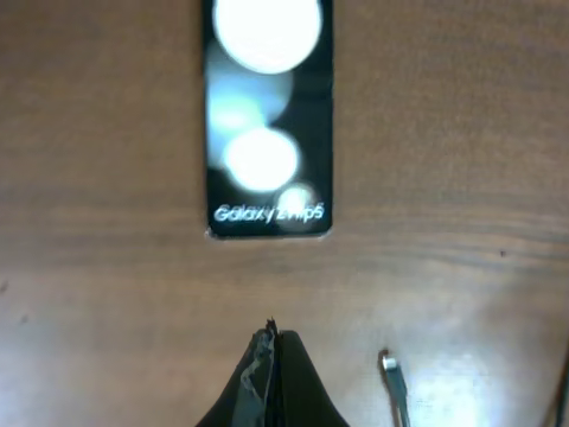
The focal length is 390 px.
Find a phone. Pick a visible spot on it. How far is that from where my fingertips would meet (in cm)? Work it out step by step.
Where the fingertips would meet: pixel (280, 350), depth ≈ 9.5 cm
Phone: pixel (268, 36), depth ≈ 20.8 cm
Forward = object depth − fingertip depth = 20.8 − 9.5 = 11.3 cm
Right of the fingertips ≈ -0.7 cm
Down from the fingertips ≈ -13.0 cm
Distance = √(forward² + right² + down²) = √(11.3² + (-0.7)² + (-13.0)²) = 17.2 cm
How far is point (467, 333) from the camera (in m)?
0.244
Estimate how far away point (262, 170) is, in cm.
21.5
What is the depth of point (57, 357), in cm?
21.5
